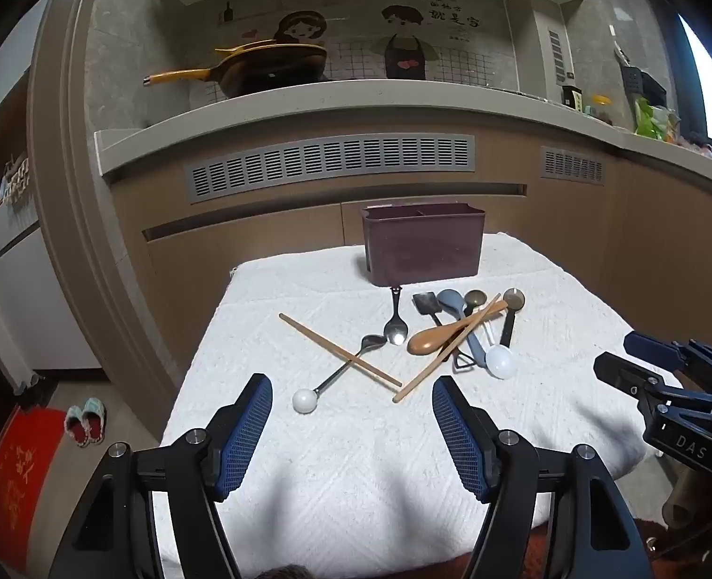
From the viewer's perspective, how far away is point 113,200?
0.452m

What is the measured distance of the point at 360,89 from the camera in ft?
1.405

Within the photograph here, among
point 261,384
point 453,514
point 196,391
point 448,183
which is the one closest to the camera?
point 261,384

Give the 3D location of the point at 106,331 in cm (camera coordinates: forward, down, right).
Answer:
(45.6, 8.6, -55.0)

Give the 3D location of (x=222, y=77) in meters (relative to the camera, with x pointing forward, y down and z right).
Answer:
(0.532, -0.544, -0.332)

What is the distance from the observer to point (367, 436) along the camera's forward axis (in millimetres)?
217

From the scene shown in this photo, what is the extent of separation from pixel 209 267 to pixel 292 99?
38.3cm

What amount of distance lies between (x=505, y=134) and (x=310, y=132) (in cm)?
41.5

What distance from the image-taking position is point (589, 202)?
1.985 feet

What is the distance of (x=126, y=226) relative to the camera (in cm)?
48.9

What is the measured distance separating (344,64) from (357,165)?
686 mm

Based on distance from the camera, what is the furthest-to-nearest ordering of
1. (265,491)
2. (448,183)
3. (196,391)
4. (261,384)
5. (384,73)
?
(384,73) → (448,183) → (196,391) → (265,491) → (261,384)

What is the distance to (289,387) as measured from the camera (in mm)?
271

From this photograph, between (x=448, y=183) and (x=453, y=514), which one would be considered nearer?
(x=453, y=514)

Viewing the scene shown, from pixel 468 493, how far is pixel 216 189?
0.598m

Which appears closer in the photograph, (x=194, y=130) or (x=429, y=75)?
(x=194, y=130)

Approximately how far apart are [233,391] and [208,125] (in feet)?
1.490

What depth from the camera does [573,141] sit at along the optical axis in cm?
52.0

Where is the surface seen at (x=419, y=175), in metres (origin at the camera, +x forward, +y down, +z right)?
(0.541, -0.230, 0.128)

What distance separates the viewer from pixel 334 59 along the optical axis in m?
0.826

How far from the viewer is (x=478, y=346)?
0.297 m

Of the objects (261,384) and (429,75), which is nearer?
(261,384)

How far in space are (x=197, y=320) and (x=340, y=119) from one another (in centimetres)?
54.7
